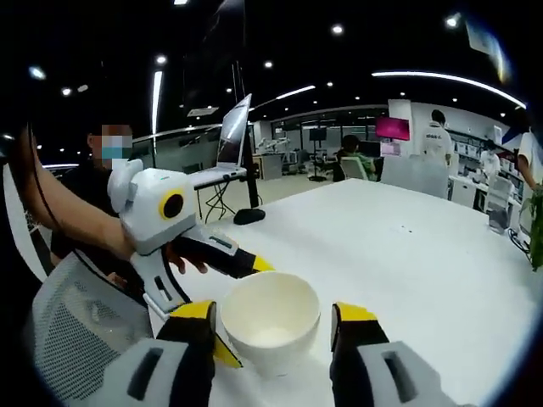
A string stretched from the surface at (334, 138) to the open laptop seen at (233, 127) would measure 520 cm.
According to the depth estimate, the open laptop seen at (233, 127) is 57 cm from the camera.
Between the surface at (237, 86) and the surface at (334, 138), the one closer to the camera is the surface at (237, 86).
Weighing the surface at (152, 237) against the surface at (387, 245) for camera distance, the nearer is the surface at (152, 237).
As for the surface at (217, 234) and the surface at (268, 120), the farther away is the surface at (268, 120).
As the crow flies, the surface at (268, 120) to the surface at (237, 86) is 566 cm.
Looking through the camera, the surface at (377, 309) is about 21 cm away.
